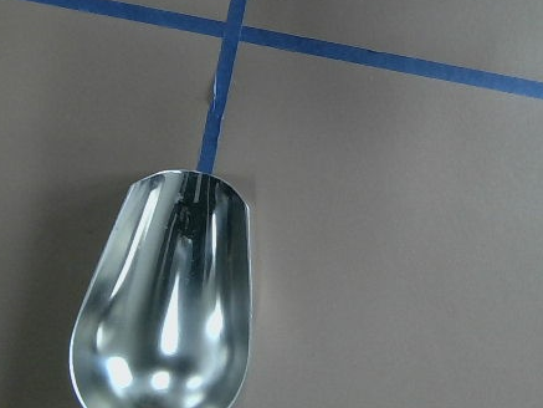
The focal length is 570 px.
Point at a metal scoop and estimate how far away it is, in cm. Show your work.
Location: (160, 338)
Edges: (82, 304), (250, 304)
Size in pixels = 250 - 82 = 168 px
Real size ≈ 9.4 cm
Distance from the camera = focal length · real size / size in pixels = 570 · 9.4 / 168 = 31.9 cm
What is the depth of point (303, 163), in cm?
35.4
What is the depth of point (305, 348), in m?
0.351
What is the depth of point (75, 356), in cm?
31.3
